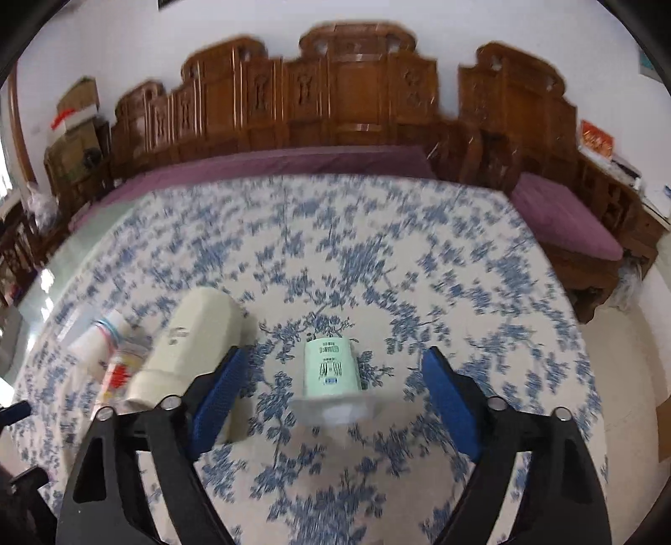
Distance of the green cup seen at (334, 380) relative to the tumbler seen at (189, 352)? The distance from the tumbler seen at (189, 352) to the green cup seen at (334, 380) is 12.1 centimetres.
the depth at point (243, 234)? Point (243, 234) lies at roughly 42.3 centimetres from the camera.
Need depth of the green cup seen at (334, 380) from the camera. The green cup seen at (334, 380) appears at a camera distance of 19.3 centimetres.
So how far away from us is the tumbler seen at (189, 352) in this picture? The tumbler seen at (189, 352) sits 18.2 centimetres from the camera.
